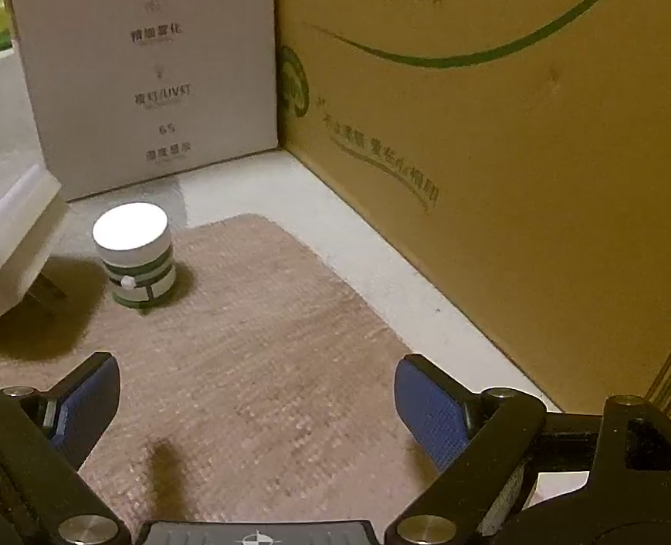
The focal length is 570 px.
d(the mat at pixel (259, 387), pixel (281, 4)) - 19.1 centimeters
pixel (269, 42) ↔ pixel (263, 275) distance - 12.8 centimeters
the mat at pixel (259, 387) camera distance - 20.2 centimeters
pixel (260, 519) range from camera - 16.3 centimeters
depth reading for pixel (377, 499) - 17.0 centimeters
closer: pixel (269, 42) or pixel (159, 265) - pixel (159, 265)
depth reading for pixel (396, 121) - 22.6 centimeters
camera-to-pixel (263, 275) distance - 24.6 centimeters
